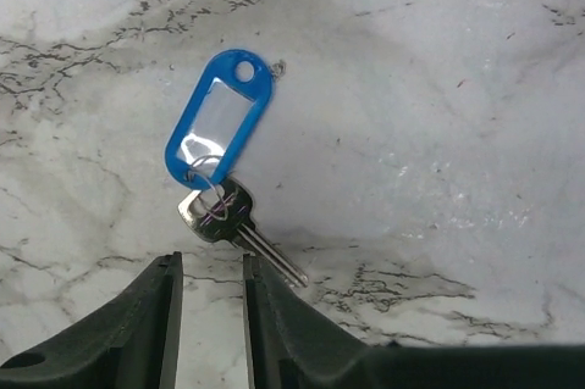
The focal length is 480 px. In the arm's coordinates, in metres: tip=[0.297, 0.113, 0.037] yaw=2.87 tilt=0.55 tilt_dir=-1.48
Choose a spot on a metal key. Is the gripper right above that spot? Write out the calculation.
Metal key: at (227, 220)
Spot straight below the gripper: (227, 236)
Gap right in the image ≈ 0.000 m
Gap up in the image ≈ 0.006 m
Image right, in the arm's axes = (cos(yaw), sin(yaw)) = (cos(2.87), sin(2.87)) = (-0.963, 0.268)
Image up, in the arm's axes = (-sin(yaw), cos(yaw)) = (-0.268, -0.963)
Move = gap right × image right + gap up × image up = 0.000 × (-0.963, 0.268) + 0.006 × (-0.268, -0.963) = (-0.002, -0.006) m
Goal = tip + move = (0.297, 0.113) + (-0.002, -0.006) = (0.295, 0.107) m
Distance to move = √((-0.002)² + (-0.006)²) = 0.006 m
Lined up (within 0.02 m)? 0.006 < 0.02, so yes
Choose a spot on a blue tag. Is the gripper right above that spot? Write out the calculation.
Blue tag: at (219, 84)
Spot straight below the gripper: (227, 236)
Gap right in the image ≈ 0.000 m
Gap up in the image ≈ 0.054 m
Image right, in the arm's axes = (cos(yaw), sin(yaw)) = (cos(2.87), sin(2.87)) = (-0.963, 0.268)
Image up, in the arm's axes = (-sin(yaw), cos(yaw)) = (-0.268, -0.963)
Move = gap right × image right + gap up × image up = 0.000 × (-0.963, 0.268) + 0.054 × (-0.268, -0.963) = (-0.014, -0.052) m
Goal = tip + move = (0.297, 0.113) + (-0.014, -0.052) = (0.283, 0.061) m
Distance to move = √((-0.014)² + (-0.052)²) = 0.054 m
Lined up (within 0.02 m)? 0.054 ≥ 0.02, so no
